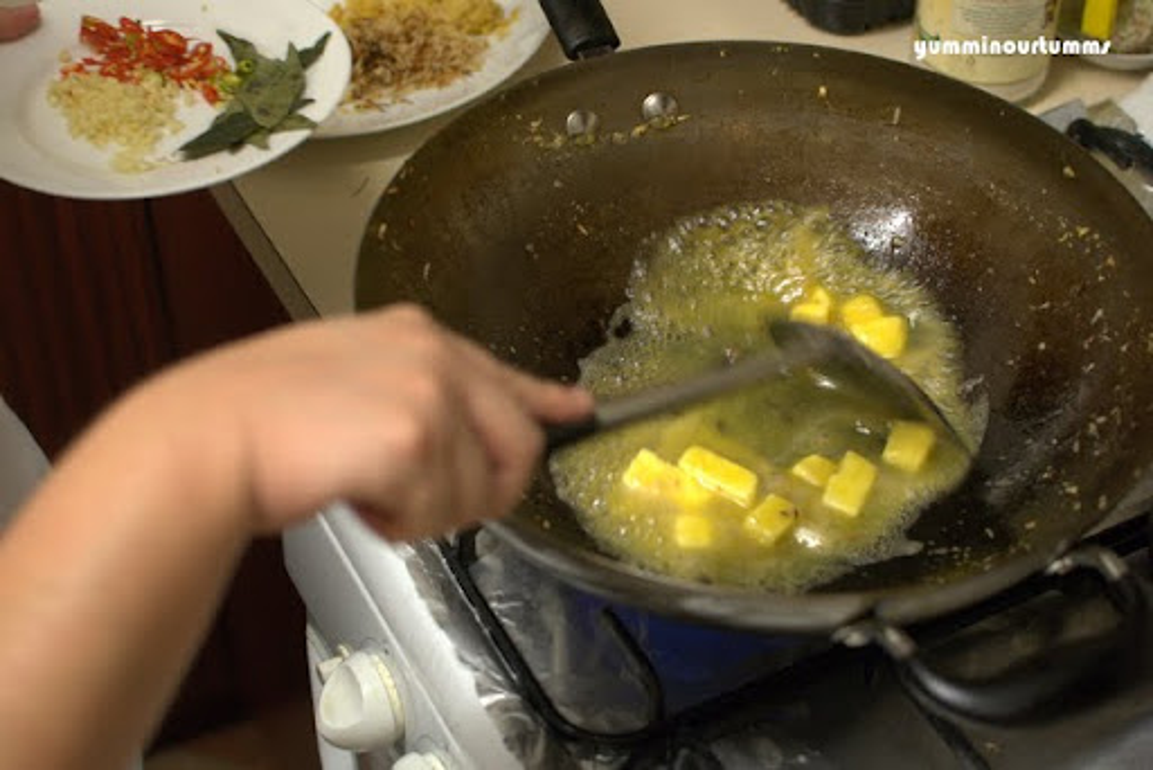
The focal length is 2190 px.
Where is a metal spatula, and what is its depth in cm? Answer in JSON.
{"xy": [762, 370], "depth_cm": 89.5}
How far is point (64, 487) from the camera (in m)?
0.70
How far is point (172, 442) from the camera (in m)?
0.70
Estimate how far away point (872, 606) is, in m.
0.81
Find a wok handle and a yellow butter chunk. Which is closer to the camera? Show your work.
Wok handle: at (1046, 667), depth ≈ 81.9 cm
Yellow butter chunk: at (663, 480), depth ≈ 93.0 cm
Depths: 81.9 < 93.0
Closer to the camera: wok handle
